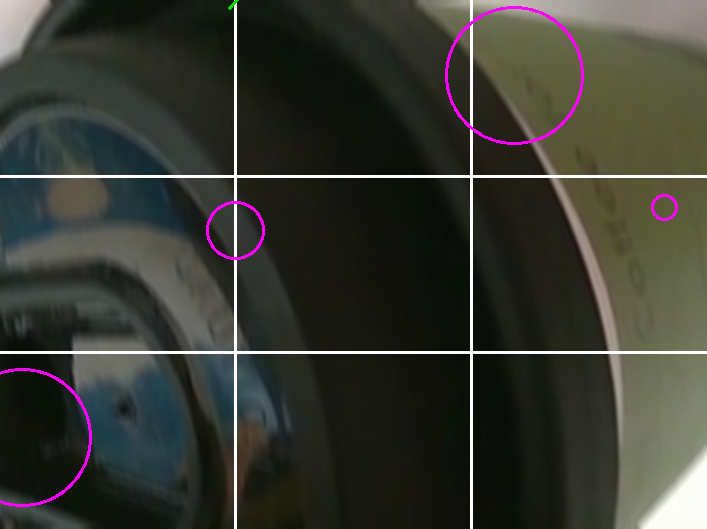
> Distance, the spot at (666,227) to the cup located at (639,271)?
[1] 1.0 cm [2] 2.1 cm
1
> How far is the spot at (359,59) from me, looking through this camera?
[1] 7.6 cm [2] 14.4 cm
1
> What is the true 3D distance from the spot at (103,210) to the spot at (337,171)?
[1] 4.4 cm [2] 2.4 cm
2
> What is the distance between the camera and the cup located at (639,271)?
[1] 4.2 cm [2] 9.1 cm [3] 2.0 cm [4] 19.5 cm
2
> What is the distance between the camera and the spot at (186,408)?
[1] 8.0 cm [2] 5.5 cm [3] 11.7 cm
1
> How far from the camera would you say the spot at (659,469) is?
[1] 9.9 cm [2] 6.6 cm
1
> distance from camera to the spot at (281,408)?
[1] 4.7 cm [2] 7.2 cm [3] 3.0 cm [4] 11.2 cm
2
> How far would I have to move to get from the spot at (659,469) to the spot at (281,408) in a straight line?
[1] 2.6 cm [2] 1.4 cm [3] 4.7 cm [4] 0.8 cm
3
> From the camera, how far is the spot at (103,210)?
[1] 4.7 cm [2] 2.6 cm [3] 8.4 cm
3
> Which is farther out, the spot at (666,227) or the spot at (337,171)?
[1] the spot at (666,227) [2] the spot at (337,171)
1
